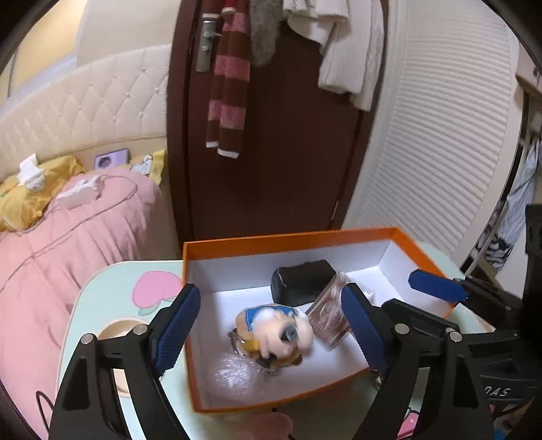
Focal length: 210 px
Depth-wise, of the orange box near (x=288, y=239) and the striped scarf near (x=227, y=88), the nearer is the orange box.
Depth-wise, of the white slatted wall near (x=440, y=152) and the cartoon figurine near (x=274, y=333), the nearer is the cartoon figurine.
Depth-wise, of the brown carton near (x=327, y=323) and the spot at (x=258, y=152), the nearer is the brown carton near (x=327, y=323).
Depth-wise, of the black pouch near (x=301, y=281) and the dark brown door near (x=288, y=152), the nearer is the black pouch.
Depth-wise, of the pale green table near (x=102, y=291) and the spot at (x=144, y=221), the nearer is the pale green table near (x=102, y=291).
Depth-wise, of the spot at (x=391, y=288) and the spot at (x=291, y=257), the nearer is the spot at (x=291, y=257).
